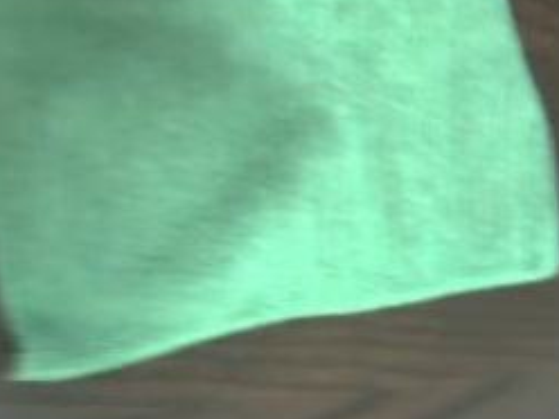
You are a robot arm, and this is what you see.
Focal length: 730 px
The vector from the surface at (445, 127) to the surface at (57, 327) has a length of 8.2 inches.
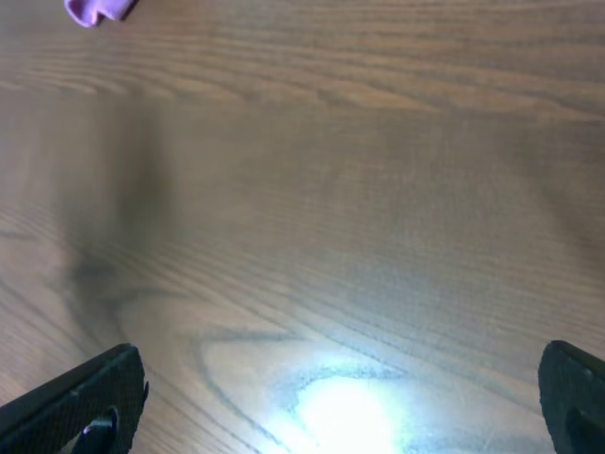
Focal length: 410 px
The vector from the surface at (189, 384) to the surface at (441, 314) has a length of 8.4 inches.
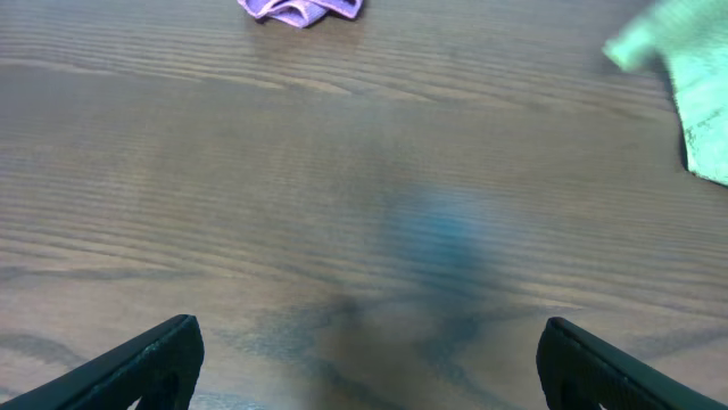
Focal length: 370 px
The vector from the surface at (199, 84) to the surface at (131, 68) has a length of 2.9 inches.
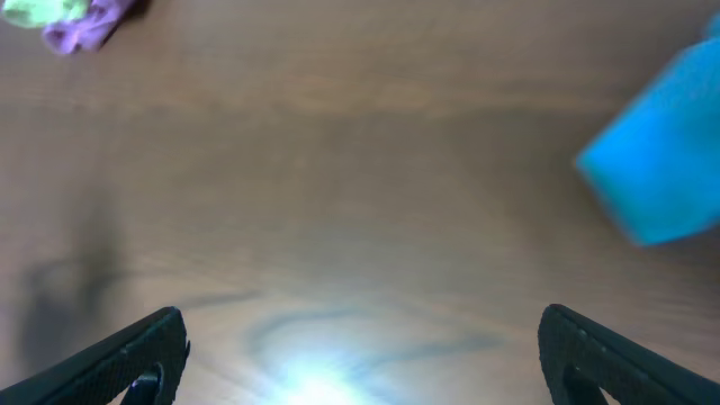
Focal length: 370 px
The vector from the surface at (605, 251) to the surface at (644, 147) has a length of 2.9 inches.
